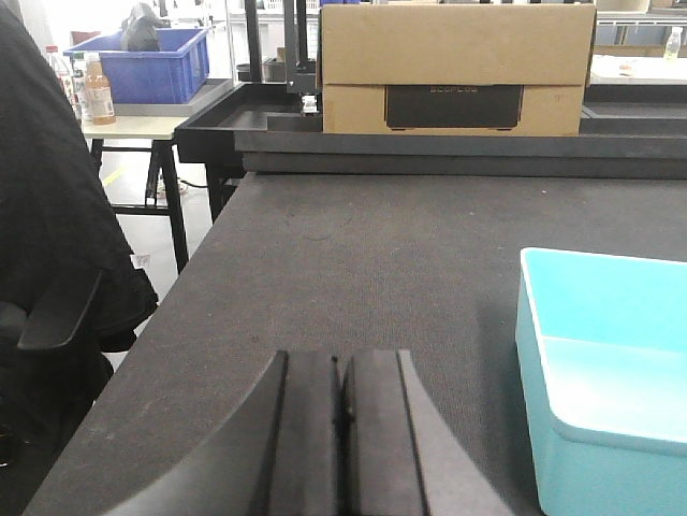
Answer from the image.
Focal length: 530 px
Q: Would you say the point at 184,83 lies more than 400 cm from where the camera is?
A: No
Q: the camera and the point at 247,371 less than 30 cm apart?
A: No
Q: Distance from camera to the point at 52,288: does it exceed 53 cm?
A: Yes
